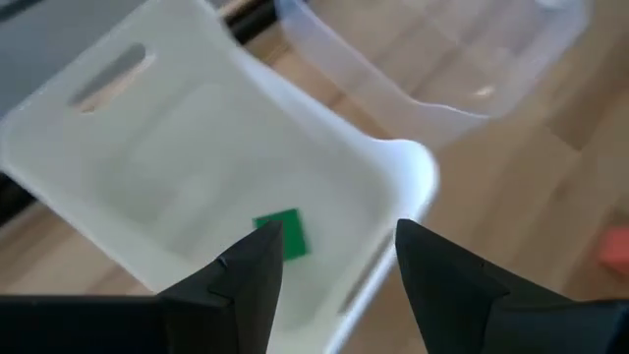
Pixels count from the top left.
Q: Estimate depth: the white bin at column 198, row 177.
A: Approximately 238 mm
Q: How far is point column 230, row 263 from where the picture was taken?
A: Approximately 71 mm
Q: What is the depth value of point column 582, row 133?
A: Approximately 284 mm
Q: What distance separates point column 333, row 279 from the camera?
A: Approximately 225 mm
Q: So which is further, point column 487, row 310 or point column 523, row 110?
A: Point column 523, row 110
Q: Do you think point column 21, row 207 or point column 592, row 191 is closer to the camera?
A: Point column 21, row 207
Q: Find the distance between the white bin at column 198, row 177 and point column 333, row 279.
A: Approximately 125 mm
